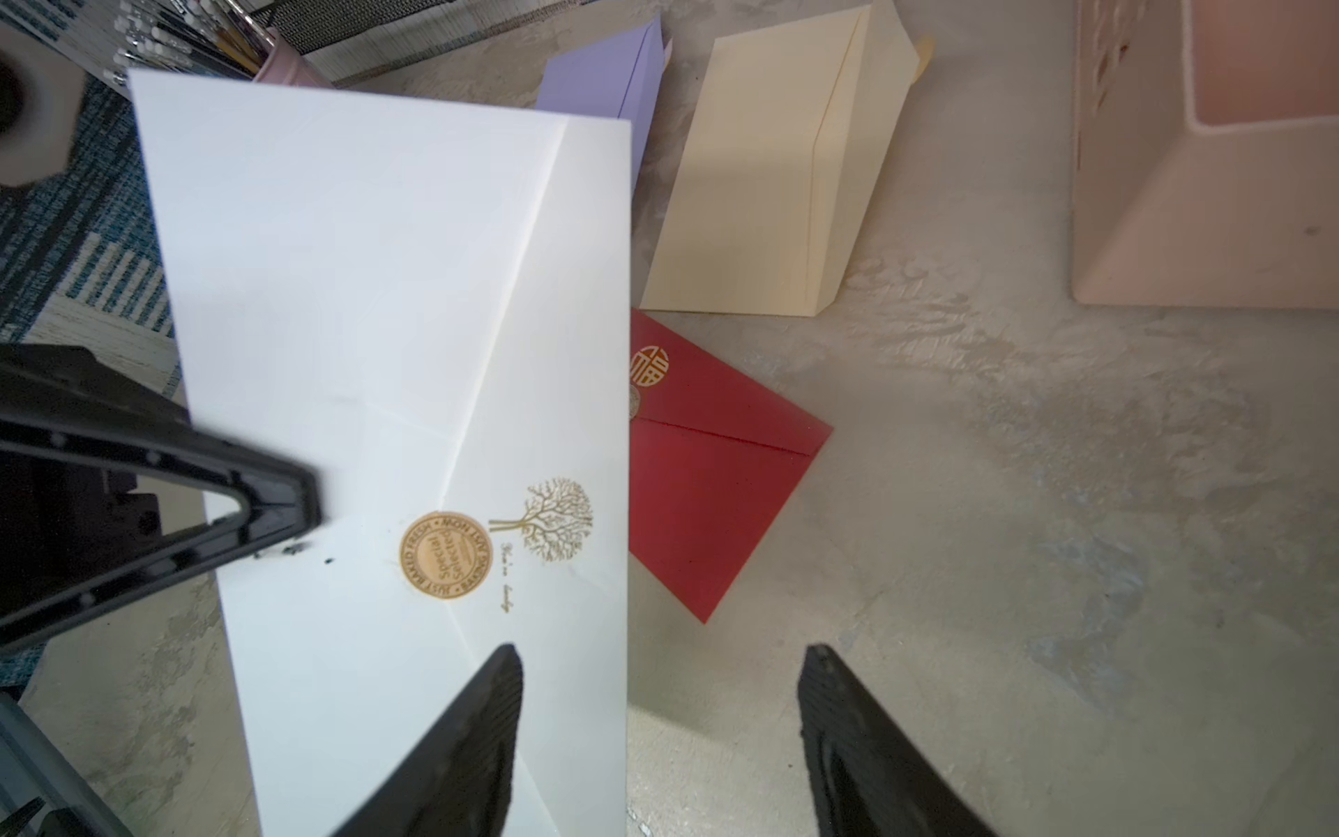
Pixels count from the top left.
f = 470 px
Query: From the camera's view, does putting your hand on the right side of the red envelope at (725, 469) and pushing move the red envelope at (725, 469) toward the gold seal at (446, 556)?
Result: yes
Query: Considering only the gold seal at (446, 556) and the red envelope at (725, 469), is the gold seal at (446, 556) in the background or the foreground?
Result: the foreground
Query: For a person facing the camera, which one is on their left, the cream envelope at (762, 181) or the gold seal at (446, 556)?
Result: the cream envelope
